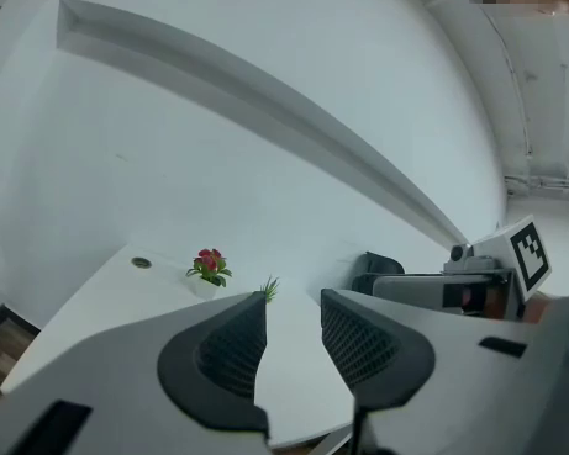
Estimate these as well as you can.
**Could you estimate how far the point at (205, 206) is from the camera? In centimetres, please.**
It's roughly 65.0cm from the lens.

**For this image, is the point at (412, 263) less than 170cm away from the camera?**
Yes

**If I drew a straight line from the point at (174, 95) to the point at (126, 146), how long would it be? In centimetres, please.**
24.2cm or so.

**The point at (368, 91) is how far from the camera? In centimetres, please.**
61.1cm, roughly.

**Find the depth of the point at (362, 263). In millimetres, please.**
It's roughly 1029mm from the lens.

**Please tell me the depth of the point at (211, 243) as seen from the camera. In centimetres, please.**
69.1cm from the camera.

